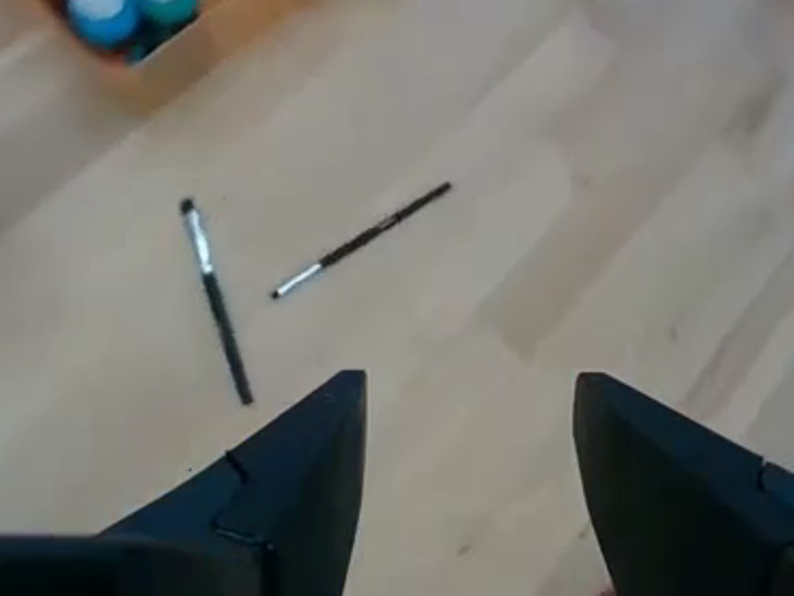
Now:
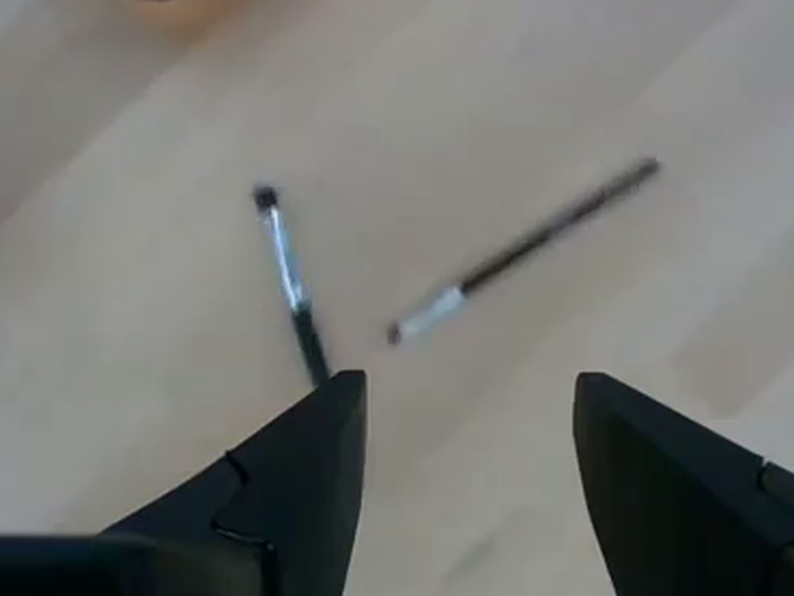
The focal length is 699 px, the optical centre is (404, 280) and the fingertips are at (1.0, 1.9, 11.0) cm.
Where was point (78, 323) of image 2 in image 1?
[55, 291]
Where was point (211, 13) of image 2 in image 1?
[157, 99]
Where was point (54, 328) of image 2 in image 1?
[39, 295]
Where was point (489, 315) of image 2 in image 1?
[342, 282]
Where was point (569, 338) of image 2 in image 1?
[401, 298]
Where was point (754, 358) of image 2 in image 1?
[538, 313]
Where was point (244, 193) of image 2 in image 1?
[174, 203]
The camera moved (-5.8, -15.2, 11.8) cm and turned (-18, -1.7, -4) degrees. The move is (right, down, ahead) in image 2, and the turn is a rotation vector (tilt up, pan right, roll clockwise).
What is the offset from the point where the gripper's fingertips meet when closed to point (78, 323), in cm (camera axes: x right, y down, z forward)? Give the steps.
Match in image 1: (55, 291)
Lens distortion: small
Without the rotation = (55, 291) rotated by (18, 1.7, 4) degrees = (72, 41)
Parallax in y = 41 - 323 = -282 px
Pixels from centre = 41 - 280 = -239 px
Depth = (focal length * move down - pixels from centre * move ahead) / parallax = (699 * (-15.2) - (-239) * 11.8) / (-282) = (-10624.8 - (-2820.2)) / (-282) = -7804.6 / (-282) = 27.7 cm
Right of the camera = (x - centre x) * depth / focal length = (78 - 404) * 27.7 / 699 = -12.9 cm
Down from the camera = (y - centre y) * depth / focal length = (323 - 280) * 27.7 / 699 = 1.7 cm
Offset = (right, down, depth) - fingertips = (-12.9, 1.7, 27.7) - (1.0, 1.9, 11.0) = (-13.9, -0.2, 16.7) cm
Is that point where the fingertips would close? no
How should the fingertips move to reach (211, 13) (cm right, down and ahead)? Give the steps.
Match in image 1: (157, 99)
Lens distortion: small
Without the rotation = (157, 99) rotated by (18, 1.7, 4) degrees = (168, -182)
Parallax in y = -182 - 13 = -195 px
Pixels from centre = -182 - 280 = -462 px
Depth = (focal length * move down - pixels from centre * move ahead) / parallax = (699 * (-15.2) - (-462) * 11.8) / (-195) = (-10624.8 - (-5451.6)) / (-195) = -5173.2 / (-195) = 26.5 cm
Right of the camera = (x - centre x) * depth / focal length = (211 - 404) * 26.5 / 699 = -7.3 cm
Down from the camera = (y - centre y) * depth / focal length = (13 - 280) * 26.5 / 699 = -10.1 cm
Offset = (right, down, depth) - fingertips = (-7.3, -10.1, 26.5) - (1.0, 1.9, 11.0) = (-8.3, -12.0, 15.5) cm
Is that point where the fingertips would close? no
